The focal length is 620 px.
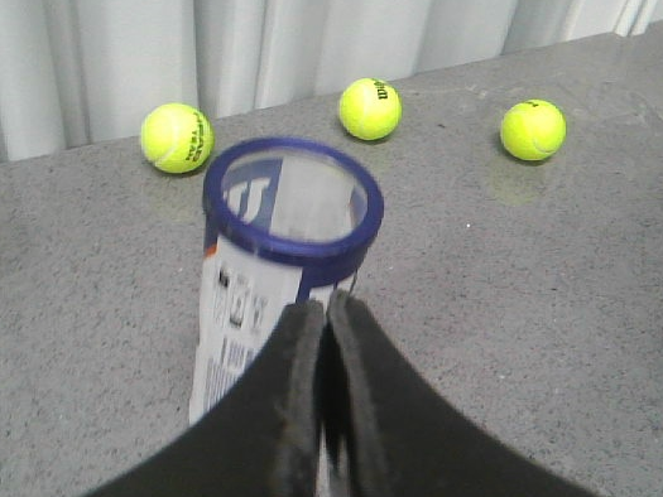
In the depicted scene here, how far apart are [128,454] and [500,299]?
0.310m

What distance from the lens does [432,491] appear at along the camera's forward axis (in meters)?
0.062

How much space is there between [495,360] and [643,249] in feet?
0.739

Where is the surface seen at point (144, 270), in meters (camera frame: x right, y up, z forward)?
(-0.151, -0.018, 0.503)

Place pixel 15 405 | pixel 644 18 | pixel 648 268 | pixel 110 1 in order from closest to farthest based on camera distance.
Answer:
pixel 15 405 → pixel 110 1 → pixel 648 268 → pixel 644 18

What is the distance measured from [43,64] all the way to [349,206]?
38.9 cm

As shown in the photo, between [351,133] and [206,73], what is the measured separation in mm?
166

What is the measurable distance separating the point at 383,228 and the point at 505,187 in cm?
15.7

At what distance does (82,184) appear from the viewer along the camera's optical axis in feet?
1.859

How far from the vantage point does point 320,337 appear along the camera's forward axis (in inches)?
4.22

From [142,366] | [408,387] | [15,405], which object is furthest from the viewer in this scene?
[142,366]

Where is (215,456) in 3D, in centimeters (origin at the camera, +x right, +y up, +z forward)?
(-1.3, -2.2, 6.9)

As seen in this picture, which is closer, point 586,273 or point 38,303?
point 38,303

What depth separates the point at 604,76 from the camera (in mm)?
863

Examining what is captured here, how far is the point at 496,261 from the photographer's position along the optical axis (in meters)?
0.562

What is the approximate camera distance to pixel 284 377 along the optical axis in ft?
0.295

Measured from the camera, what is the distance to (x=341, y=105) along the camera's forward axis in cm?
65.3

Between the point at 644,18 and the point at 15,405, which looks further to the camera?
the point at 644,18

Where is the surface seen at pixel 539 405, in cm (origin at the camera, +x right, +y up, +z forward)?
(14.9, -11.2, 45.8)

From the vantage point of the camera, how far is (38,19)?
51.2 centimetres

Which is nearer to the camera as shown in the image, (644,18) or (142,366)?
(142,366)

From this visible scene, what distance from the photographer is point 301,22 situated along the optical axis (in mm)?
646

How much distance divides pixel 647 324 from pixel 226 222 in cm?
42.2
